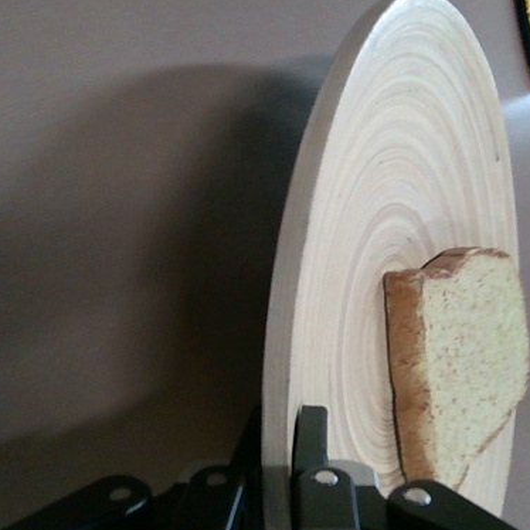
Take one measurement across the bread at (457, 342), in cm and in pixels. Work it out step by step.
Real span: about 10.6 cm
Edges: (450, 250), (468, 470)
Span in the image = sqrt((468 - 450)^2 + (470 - 250)^2) = 221 px
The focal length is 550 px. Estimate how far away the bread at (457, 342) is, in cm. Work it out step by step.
Depth = focal length * real span / span in the image = 550 * 10.6 / 221 = 26.4 cm
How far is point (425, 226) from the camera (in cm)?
26.5
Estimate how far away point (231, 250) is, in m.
0.231
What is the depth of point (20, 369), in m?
0.163
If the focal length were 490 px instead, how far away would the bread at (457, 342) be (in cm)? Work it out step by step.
Depth = focal length * real span / span in the image = 490 * 10.6 / 221 = 23.5 cm
